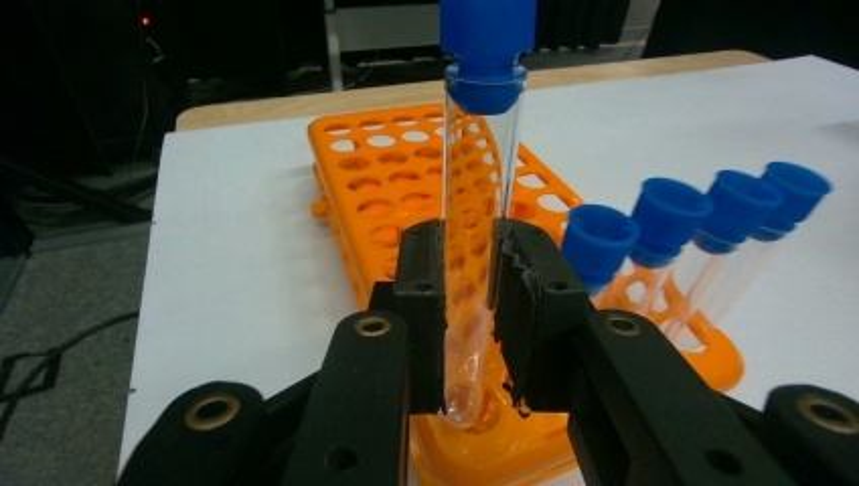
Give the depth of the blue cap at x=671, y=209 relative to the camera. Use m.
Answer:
Approx. 0.103m
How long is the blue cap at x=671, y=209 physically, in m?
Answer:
Approx. 0.022m
